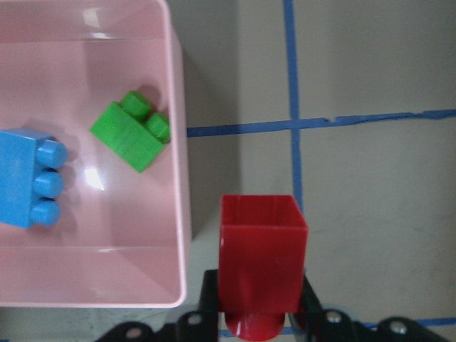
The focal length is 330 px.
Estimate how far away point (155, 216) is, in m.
0.363
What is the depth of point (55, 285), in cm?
30.4
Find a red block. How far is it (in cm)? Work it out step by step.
Location: (263, 227)
Opposite edges: (219, 265), (303, 269)
Apparent size = sqrt((303 - 219)^2 + (269 - 265)^2) = 84 px
True size: about 3.1 cm
Distance from the camera = focal length * true size / apparent size = 330 * 3.1 / 84 = 12.2 cm
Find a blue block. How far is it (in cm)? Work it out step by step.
Location: (30, 154)
Opposite edges: (33, 131), (33, 224)
Apparent size = 224 - 131 = 93 px
True size: about 9.4 cm
Distance from the camera = focal length * true size / apparent size = 330 * 9.4 / 93 = 33.4 cm
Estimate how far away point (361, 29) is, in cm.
32.6
